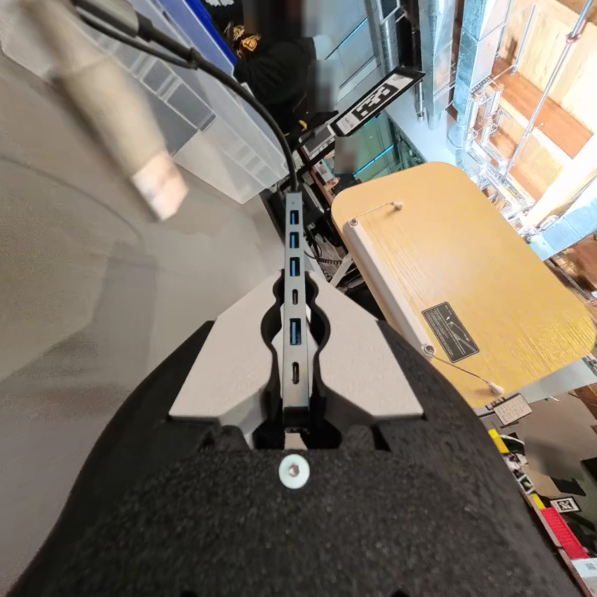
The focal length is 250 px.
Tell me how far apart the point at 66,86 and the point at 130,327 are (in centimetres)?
11.8

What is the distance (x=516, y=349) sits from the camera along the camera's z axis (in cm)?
30.4

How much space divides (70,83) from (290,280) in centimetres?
9.6

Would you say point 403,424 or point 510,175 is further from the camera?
point 510,175

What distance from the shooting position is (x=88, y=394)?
4.69 inches

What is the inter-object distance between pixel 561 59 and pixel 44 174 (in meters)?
4.03

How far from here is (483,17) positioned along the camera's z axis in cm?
257.6

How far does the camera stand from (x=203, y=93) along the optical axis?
24.4 cm

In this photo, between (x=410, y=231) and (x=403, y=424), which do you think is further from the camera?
(x=410, y=231)

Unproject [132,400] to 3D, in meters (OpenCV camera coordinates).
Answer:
(-0.044, 0.027, 0.067)

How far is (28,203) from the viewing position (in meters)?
0.14

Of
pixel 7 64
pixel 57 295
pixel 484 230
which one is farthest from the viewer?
pixel 484 230

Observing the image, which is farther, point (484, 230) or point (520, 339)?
point (484, 230)

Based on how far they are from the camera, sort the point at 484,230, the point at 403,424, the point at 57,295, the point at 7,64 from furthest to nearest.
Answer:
the point at 484,230 > the point at 7,64 > the point at 57,295 > the point at 403,424

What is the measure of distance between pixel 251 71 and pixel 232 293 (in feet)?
3.43

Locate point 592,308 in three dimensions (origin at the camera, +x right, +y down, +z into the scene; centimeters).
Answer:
(476.7, 17.2, 406.9)

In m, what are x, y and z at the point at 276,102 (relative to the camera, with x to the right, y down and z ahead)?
(-0.092, -0.802, 1.027)

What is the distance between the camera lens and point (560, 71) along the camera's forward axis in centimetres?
287.8

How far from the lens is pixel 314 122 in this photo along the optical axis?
1.23m

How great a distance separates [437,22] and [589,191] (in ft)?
8.92

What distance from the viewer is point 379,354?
81 millimetres

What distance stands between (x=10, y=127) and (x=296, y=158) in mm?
2832

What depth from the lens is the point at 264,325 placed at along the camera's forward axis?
9.4 cm
